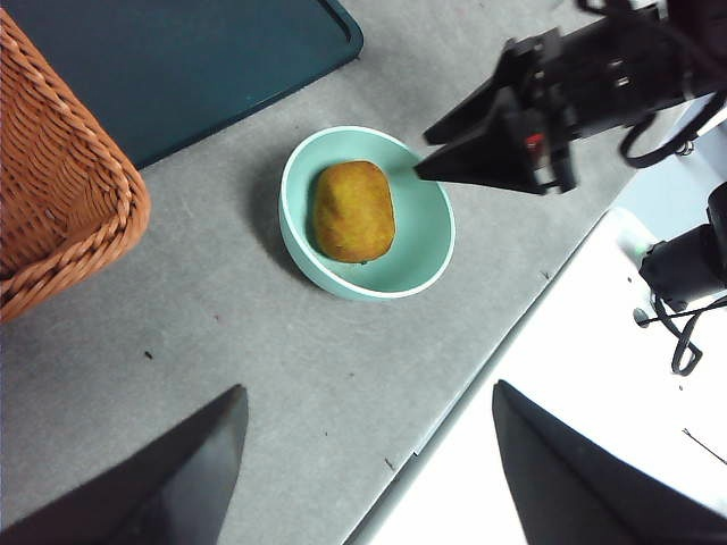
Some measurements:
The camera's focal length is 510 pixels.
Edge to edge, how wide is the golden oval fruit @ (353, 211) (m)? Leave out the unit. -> 0.053
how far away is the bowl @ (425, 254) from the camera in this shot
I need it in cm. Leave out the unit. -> 35.5
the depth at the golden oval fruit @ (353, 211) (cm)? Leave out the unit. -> 32.8
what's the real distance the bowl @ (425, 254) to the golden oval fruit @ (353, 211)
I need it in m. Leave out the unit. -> 0.061
